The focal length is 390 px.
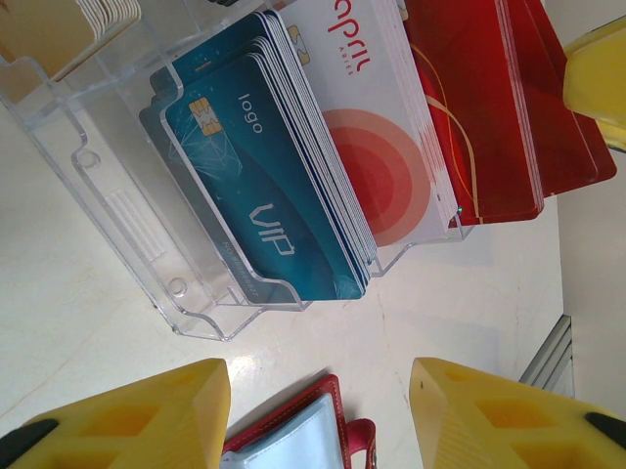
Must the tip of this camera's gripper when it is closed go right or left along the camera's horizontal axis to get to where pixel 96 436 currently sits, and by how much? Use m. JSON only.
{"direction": "left", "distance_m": 0.035}

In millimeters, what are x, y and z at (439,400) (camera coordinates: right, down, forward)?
(24, 32, 73)

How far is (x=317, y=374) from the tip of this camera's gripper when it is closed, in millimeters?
143

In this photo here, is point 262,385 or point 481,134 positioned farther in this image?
point 262,385

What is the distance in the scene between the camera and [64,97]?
0.428 feet

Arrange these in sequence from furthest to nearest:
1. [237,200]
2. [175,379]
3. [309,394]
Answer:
[309,394] → [237,200] → [175,379]

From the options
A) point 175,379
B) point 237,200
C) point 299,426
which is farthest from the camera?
point 299,426

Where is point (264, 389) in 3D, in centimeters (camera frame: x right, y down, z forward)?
(-2.6, 8.2, 20.1)

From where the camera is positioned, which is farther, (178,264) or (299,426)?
(299,426)

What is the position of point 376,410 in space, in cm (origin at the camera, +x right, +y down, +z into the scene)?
(4.4, 12.4, 26.8)

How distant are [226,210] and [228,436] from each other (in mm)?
118

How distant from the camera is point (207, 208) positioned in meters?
0.141

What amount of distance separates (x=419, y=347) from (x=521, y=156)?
21.8cm

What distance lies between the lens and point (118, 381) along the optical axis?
0.151m

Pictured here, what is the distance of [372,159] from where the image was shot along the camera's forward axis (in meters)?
0.126

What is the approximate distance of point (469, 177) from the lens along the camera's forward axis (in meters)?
0.130

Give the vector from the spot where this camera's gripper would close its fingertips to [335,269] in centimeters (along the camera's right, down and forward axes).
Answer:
(0.6, -2.3, 4.0)

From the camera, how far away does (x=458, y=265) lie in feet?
1.145

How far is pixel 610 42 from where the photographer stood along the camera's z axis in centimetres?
9.3

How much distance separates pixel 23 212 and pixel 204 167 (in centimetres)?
6.3

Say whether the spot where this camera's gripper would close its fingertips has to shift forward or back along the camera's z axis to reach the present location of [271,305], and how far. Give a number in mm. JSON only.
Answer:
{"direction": "forward", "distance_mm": 65}

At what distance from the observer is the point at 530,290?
0.489 m

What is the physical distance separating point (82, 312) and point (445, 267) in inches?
10.85

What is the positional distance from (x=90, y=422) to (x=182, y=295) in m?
0.107

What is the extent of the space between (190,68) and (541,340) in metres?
0.575

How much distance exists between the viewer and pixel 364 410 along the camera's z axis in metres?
0.260

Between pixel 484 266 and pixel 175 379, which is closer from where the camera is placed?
pixel 175 379
